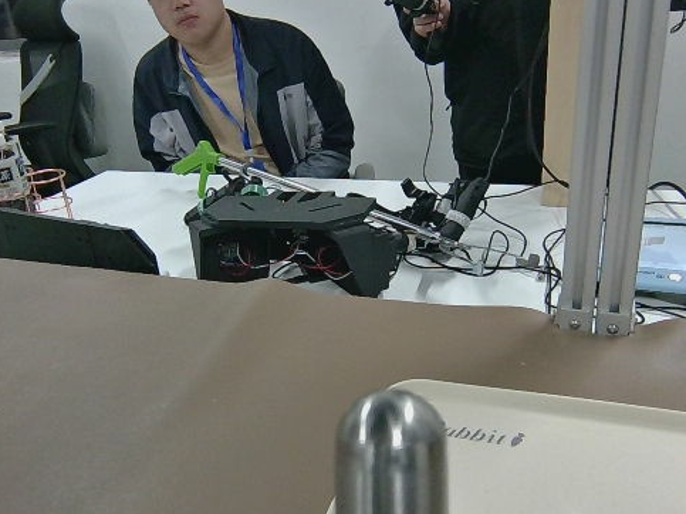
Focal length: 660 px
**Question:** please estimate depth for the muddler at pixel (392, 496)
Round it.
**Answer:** roughly 0.11 m

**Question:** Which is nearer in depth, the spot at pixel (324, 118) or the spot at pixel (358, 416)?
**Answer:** the spot at pixel (358, 416)

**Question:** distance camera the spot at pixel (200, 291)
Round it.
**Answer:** roughly 0.77 m

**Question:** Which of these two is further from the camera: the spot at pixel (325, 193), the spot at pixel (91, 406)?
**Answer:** the spot at pixel (325, 193)

